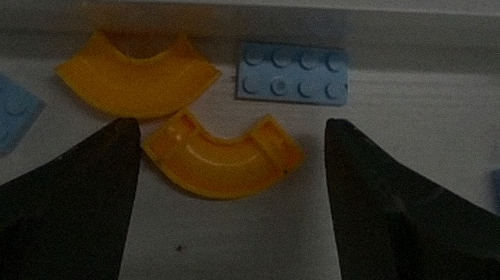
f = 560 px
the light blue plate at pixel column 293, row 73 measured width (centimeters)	1.7
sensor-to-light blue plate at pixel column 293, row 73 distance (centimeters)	16.0
